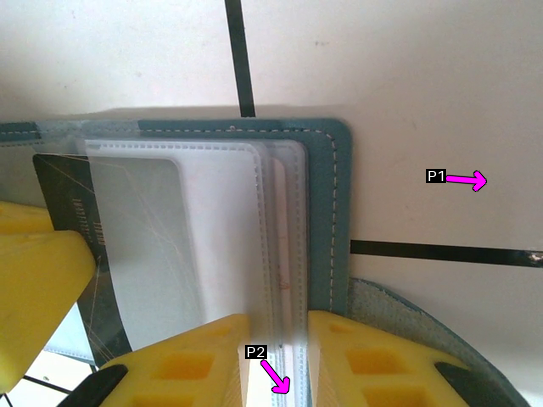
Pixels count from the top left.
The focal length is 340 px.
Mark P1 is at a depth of 6.8cm.
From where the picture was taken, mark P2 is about 10.5cm away.
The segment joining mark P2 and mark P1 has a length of 8.2cm.
